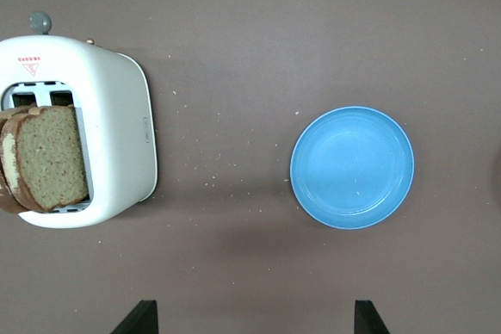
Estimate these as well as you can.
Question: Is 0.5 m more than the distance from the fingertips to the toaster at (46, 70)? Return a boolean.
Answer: True

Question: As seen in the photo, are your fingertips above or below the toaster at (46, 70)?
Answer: Below

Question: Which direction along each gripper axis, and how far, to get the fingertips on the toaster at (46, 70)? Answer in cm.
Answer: left 24, up 17, forward 21

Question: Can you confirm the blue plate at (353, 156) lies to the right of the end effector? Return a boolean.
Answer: True

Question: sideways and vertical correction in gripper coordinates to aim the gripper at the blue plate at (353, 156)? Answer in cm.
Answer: right 13, up 7

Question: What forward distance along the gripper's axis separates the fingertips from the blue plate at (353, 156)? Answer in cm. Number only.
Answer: 39

